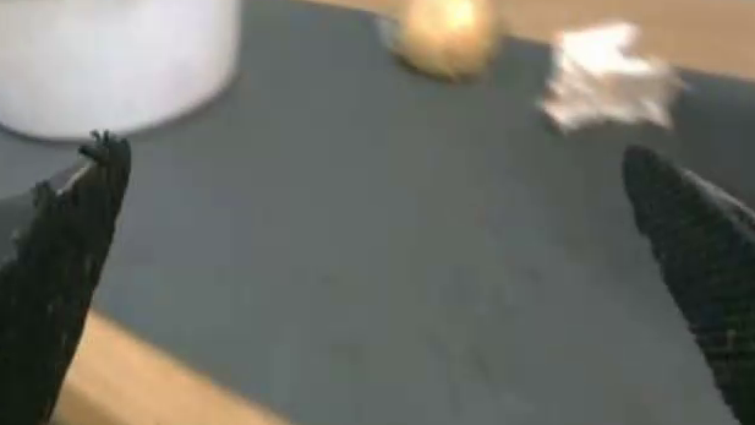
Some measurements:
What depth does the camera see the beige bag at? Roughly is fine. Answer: 0.46 m
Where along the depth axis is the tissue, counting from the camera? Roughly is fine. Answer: 0.41 m
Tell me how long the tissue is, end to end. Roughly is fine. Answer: 0.09 m
